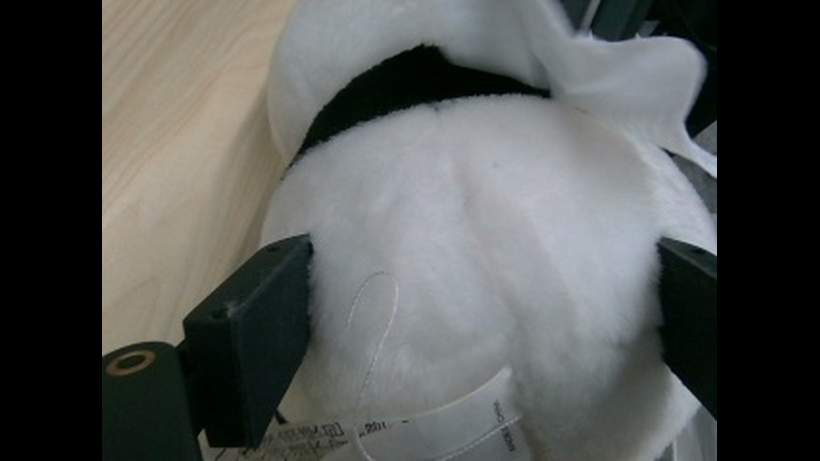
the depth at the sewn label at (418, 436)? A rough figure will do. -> It's 8 cm away.
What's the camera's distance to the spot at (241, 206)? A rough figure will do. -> Maybe 20 cm.
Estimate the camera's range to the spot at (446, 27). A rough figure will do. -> About 11 cm from the camera.
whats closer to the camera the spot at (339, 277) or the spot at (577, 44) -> The spot at (339, 277) is nearer.
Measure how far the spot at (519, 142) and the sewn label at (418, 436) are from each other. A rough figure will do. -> Looks like 6 cm.
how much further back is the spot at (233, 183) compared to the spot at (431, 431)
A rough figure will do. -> 13 cm more distance.
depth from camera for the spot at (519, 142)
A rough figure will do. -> It's about 9 cm away.
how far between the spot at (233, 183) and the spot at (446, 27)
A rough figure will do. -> roughly 14 cm
